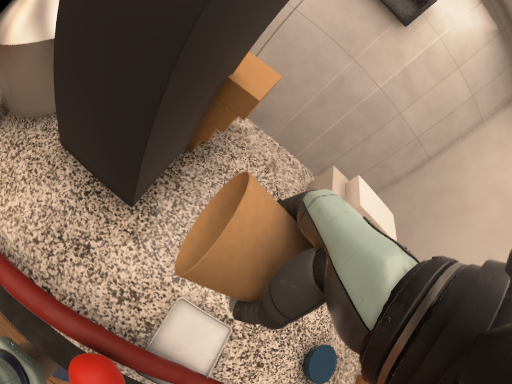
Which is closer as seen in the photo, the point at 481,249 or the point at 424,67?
the point at 481,249

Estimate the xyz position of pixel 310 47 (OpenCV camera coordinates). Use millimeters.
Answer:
(424, -1124, 1377)

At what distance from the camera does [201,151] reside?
0.568 meters

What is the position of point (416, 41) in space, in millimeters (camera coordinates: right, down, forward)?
(1211, -1135, 1014)

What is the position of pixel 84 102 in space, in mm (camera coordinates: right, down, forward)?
(-253, -132, 227)

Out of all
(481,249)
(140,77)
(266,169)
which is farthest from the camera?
(481,249)

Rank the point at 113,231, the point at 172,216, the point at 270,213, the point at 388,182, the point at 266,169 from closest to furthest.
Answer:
the point at 270,213 < the point at 113,231 < the point at 172,216 < the point at 266,169 < the point at 388,182

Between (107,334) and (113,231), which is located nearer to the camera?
(107,334)

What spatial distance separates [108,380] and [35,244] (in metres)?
0.278

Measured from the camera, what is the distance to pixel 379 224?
573mm

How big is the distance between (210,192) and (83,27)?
44.0cm

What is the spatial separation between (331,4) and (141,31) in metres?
1.672

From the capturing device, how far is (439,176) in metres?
1.404

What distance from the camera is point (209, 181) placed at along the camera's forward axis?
53.8cm

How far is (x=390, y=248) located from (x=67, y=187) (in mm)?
500

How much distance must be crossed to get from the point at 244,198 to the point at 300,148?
6.678 ft

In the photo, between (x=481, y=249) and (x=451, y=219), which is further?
(x=451, y=219)

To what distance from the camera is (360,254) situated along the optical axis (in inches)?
2.91

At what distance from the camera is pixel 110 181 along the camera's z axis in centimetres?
34.8

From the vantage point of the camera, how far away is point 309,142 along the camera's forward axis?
1.977 m

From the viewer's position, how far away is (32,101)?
26.1cm

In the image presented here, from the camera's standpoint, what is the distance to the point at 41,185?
0.917 ft

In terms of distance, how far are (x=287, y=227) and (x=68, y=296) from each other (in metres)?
0.392
